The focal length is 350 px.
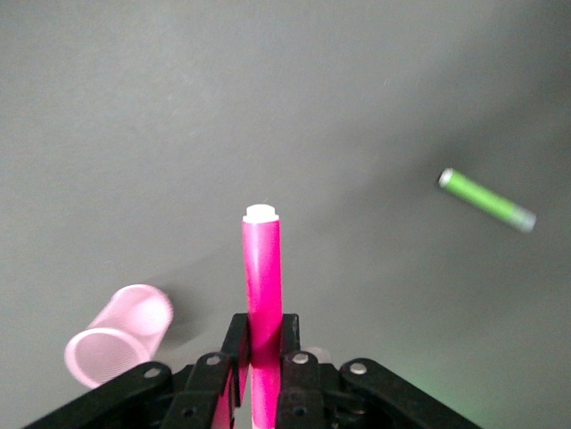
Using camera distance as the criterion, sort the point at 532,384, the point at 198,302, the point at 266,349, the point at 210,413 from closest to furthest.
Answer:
the point at 210,413 → the point at 266,349 → the point at 198,302 → the point at 532,384

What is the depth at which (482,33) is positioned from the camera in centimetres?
35.4

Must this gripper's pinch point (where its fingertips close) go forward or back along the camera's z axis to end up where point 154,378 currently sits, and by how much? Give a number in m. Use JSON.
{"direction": "back", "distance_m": 0.057}

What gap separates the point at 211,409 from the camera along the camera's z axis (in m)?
0.09

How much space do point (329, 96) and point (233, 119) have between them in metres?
0.11

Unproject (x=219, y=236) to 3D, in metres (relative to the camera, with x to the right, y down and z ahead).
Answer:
(-0.086, 0.023, 0.438)

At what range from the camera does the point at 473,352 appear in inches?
19.61

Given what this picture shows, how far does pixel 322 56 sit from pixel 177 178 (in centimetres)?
21.3

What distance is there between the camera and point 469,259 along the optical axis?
0.45 m

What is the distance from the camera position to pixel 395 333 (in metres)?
0.49

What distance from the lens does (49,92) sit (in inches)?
14.89

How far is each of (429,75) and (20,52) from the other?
0.44 meters

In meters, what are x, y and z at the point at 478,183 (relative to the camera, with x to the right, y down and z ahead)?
(0.227, -0.041, 0.410)

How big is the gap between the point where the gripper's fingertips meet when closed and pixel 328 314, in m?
0.33

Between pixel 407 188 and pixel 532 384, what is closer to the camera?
pixel 407 188

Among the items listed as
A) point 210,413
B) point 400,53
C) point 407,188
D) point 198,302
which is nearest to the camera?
point 210,413

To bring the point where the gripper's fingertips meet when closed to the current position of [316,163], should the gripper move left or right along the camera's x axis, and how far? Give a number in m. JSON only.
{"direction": "right", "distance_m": 0.043}

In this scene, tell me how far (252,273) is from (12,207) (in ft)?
1.44

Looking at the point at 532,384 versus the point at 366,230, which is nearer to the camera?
the point at 366,230

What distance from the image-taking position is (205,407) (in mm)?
88

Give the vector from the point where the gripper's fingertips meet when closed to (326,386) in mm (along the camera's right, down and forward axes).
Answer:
(22, -8, -54)

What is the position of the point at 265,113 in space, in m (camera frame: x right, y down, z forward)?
(-0.025, -0.116, 0.385)

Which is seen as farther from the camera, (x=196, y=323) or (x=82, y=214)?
(x=196, y=323)

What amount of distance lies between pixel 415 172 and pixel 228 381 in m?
0.35

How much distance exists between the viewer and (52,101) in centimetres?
38.2

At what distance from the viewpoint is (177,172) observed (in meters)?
0.41

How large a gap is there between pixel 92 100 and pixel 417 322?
494 millimetres
